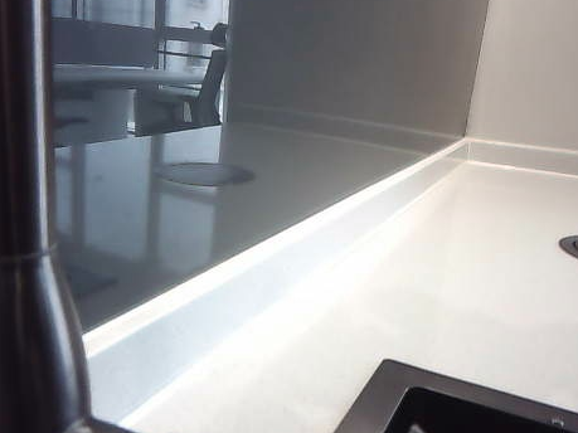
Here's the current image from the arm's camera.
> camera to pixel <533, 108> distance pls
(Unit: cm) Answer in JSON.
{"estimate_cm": 116.7}
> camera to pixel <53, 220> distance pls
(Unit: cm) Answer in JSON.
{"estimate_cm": 15.7}
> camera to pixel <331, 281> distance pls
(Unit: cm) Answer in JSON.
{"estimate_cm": 55.1}
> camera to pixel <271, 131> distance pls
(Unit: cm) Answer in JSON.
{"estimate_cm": 45.7}
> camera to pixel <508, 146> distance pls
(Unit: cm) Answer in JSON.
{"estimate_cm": 119.4}
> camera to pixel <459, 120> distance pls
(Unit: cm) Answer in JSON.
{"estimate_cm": 114.6}
